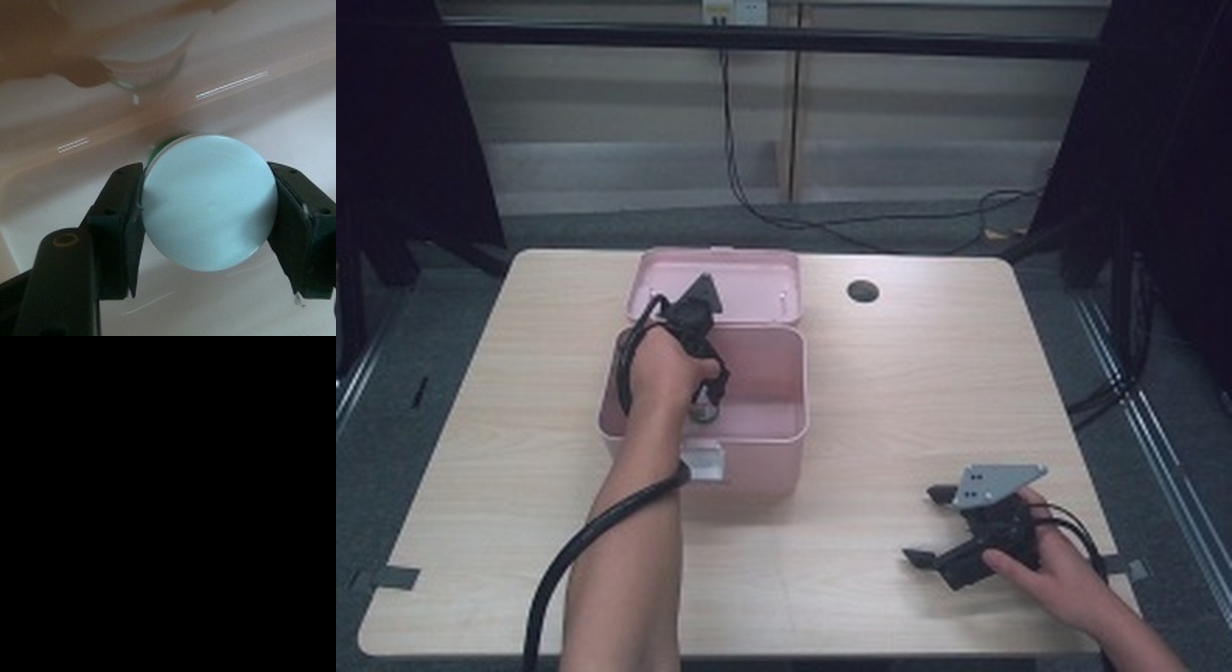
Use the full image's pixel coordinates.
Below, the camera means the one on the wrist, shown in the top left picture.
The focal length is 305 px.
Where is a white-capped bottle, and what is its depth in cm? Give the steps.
Location: (207, 201)
Edge pixels: (209, 135), (209, 271)
Size in the image = 271 - 135 = 136 px
Physical size ≈ 4.0 cm
Distance = focal length × physical size / size in the image = 305 × 4.0 / 136 = 9.0 cm
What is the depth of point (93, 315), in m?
0.050
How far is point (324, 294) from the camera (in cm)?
7.7
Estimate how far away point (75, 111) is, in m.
0.134
